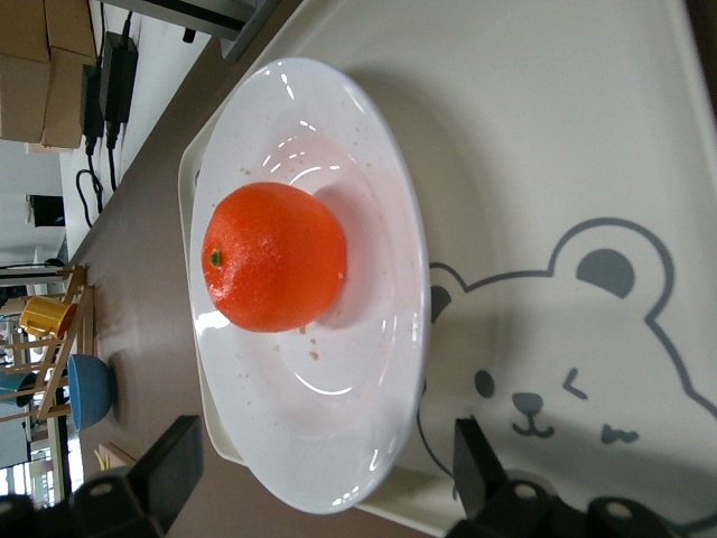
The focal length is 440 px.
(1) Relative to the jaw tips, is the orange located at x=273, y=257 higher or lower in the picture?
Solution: In the picture, the orange located at x=273, y=257 appears higher than the jaw tips.
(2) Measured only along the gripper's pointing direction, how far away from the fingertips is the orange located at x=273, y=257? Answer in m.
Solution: 0.031 m.
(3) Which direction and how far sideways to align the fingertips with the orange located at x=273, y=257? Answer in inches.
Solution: Probably 1.0 in left.
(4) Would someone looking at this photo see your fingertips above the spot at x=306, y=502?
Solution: Yes.
